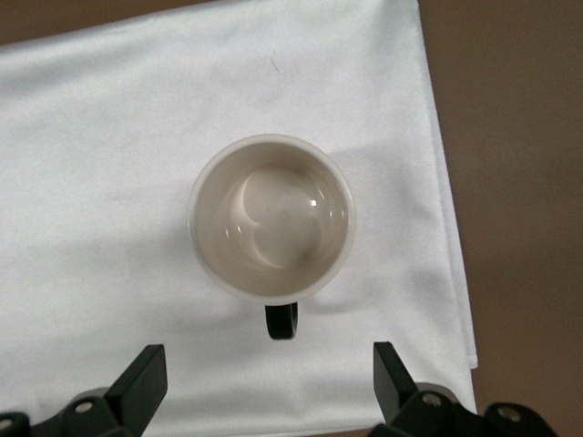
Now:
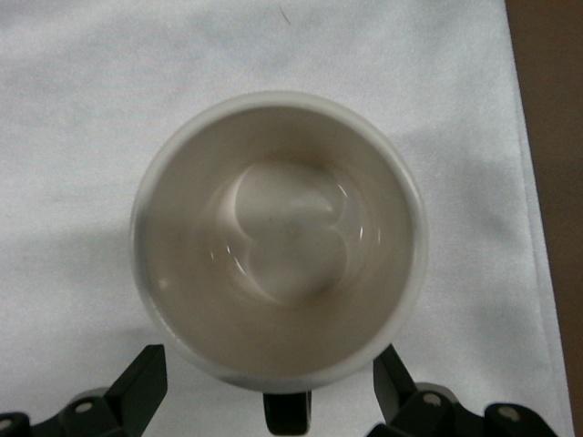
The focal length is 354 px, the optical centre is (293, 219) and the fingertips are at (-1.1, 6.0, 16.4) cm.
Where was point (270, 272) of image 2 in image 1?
[268, 245]
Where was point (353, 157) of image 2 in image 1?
[321, 166]
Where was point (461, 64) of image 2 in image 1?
[395, 100]
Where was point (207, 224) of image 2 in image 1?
[225, 213]
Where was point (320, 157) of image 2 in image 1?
[300, 166]
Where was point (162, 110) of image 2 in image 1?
[190, 133]
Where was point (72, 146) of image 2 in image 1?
[126, 159]
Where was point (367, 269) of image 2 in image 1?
[333, 241]
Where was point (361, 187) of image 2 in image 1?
[329, 185]
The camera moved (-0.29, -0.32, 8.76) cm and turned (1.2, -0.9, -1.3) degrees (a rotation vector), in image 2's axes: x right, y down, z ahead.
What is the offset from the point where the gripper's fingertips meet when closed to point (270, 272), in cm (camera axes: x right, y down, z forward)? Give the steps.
Same point in image 1: (268, 245)
Lens distortion: small
Without the rotation = (268, 245) rotated by (-1.2, 0.9, 1.3) degrees = (273, 252)
Disparity in y = 252 - 272 = -20 px
Pixels from centre = 252 - 219 = 33 px
Depth = (focal length · move down - pixels from centre · move ahead) / disparity = (354 · (-0.32) - 33 · 8.76) / (-20) = (-113.28 - 289.08) / (-20) = -402.36 / (-20) = 20.1 cm
Right of the camera = (x - centre x) · depth / focal length = (270 - 293) · 20.1 / 354 = -1.3 cm
Down from the camera = (y - centre y) · depth / focal length = (272 - 219) · 20.1 / 354 = 3.0 cm
Offset = (right, down, depth) - fingertips = (-1.3, 3.0, 20.1) - (-1.1, 6.0, 16.4) = (-0.2, -3.0, 3.7) cm
Is that point where the fingertips would close? no
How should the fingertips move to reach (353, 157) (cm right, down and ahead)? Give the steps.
Same point in image 1: (321, 166)
Lens distortion: small
Without the rotation = (321, 166) rotated by (-1.2, 0.9, 1.3) degrees = (328, 174)
Disparity in x = 328 - 353 = -25 px
Pixels from centre = 328 - 293 = 35 px
Depth = (focal length · move right - pixels from centre · move ahead) / disparity = (354 · (-0.29) - 35 · 8.76) / (-25) = (-102.66 - 306.6) / (-25) = -409.26 / (-25) = 16.4 cm
Right of the camera = (x - centre x) · depth / focal length = (353 - 293) · 16.4 / 354 = 2.8 cm
Down from the camera = (y - centre y) · depth / focal length = (157 - 219) · 16.4 / 354 = -2.9 cm
Offset = (right, down, depth) - fingertips = (2.8, -2.9, 16.4) - (-1.1, 6.0, 16.4) = (3.9, -8.9, 0.0) cm
Is that point where the fingertips would close? no
